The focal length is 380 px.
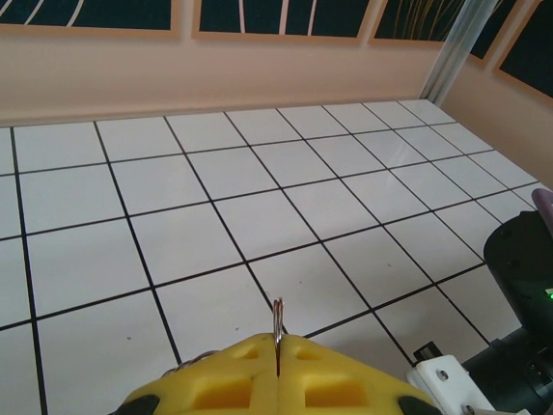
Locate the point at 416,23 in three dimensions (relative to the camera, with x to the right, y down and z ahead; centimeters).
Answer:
(27.8, -36.6, 76.7)

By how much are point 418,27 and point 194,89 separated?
1.563 ft

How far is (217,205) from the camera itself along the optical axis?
46.5 cm

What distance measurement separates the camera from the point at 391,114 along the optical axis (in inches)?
30.24

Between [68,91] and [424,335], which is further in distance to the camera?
[68,91]

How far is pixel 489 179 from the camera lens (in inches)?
25.93

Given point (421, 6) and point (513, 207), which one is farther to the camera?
point (421, 6)

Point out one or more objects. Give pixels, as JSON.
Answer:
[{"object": "keyring", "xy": [278, 315]}]

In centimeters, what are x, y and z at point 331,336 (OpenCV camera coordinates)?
(5.3, 12.4, 36.5)

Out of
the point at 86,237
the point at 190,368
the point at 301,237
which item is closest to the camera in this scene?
the point at 190,368

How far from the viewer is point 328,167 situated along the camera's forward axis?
1.894ft

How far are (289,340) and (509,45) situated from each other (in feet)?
2.94

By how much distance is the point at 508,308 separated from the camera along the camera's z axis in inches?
17.46

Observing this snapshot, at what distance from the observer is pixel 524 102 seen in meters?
0.76

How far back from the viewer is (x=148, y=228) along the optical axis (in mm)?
414

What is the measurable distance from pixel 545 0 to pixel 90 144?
0.82 m

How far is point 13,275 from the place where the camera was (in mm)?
337

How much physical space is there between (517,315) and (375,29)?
2.091ft
